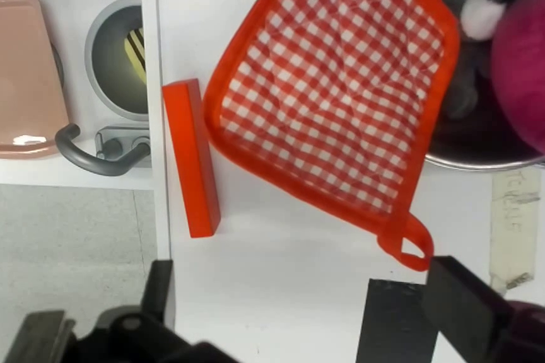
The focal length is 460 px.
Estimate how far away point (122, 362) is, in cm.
11.0
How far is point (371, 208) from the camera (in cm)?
20.8
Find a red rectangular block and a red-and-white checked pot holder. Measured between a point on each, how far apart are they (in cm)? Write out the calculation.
Red rectangular block: at (193, 160), depth ≈ 26.3 cm
Red-and-white checked pot holder: at (332, 100), depth ≈ 20.7 cm
Gap across the image ≈ 6.8 cm
Depth gap = 26.3 - 20.7 = 5.6 cm
Straight-line distance = √(gap across the image² + depth gap²) = √(6.8² + 5.6²) = 8.8 cm
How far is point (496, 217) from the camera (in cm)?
26.1
